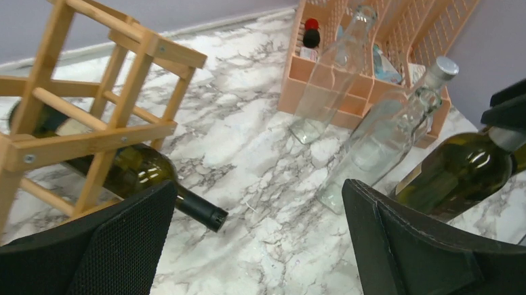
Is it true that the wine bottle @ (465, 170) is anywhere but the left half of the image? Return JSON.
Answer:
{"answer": "yes"}
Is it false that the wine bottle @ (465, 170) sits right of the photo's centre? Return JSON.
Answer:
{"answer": "no"}
